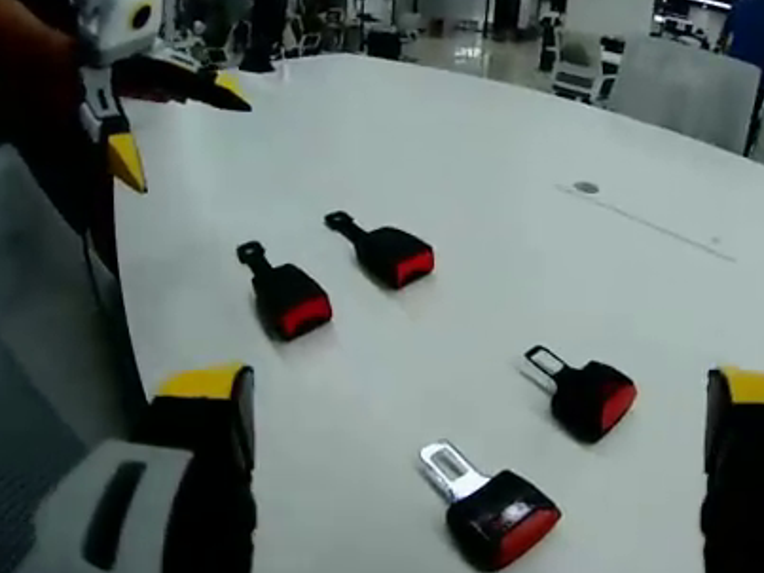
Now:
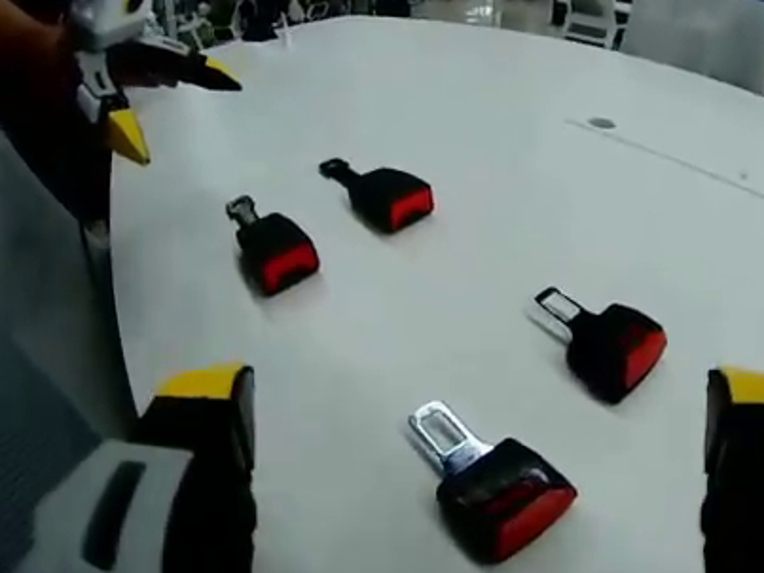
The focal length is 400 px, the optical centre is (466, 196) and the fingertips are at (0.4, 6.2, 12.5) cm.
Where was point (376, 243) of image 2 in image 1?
[382, 298]
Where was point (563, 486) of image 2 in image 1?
[550, 508]
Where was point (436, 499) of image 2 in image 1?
[445, 521]
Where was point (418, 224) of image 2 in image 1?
[420, 282]
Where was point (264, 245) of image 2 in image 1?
[279, 293]
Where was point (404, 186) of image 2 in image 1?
[408, 247]
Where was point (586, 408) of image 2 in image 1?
[568, 448]
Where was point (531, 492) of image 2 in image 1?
[525, 513]
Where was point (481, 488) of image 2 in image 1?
[483, 510]
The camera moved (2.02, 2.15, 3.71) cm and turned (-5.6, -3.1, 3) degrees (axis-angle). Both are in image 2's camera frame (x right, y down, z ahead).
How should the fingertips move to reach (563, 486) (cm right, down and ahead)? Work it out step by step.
In image 1: (550, 508)
Lens distortion: too large to triangulate
Estimated depth ≈ 13.3 cm
Right of the camera ≈ 4.1 cm
Down from the camera ≈ 12.3 cm
Offset = (right, down, depth) − fingertips = (4.1, 12.3, 13.3) − (0.4, 6.2, 12.5) = (3.7, 6.1, 0.8) cm
Would closing now pinch that exact spot? no
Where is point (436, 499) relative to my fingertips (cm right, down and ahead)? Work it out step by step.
In image 1: (445, 521)
Lens distortion: too large to triangulate
Estimated depth ≈ 14.2 cm
Right of the camera ≈ -1.3 cm
Down from the camera ≈ 13.7 cm
Offset = (right, down, depth) − fingertips = (-1.3, 13.7, 14.2) − (0.4, 6.2, 12.5) = (-1.7, 7.5, 1.7) cm
Would closing now pinch that exact spot? no
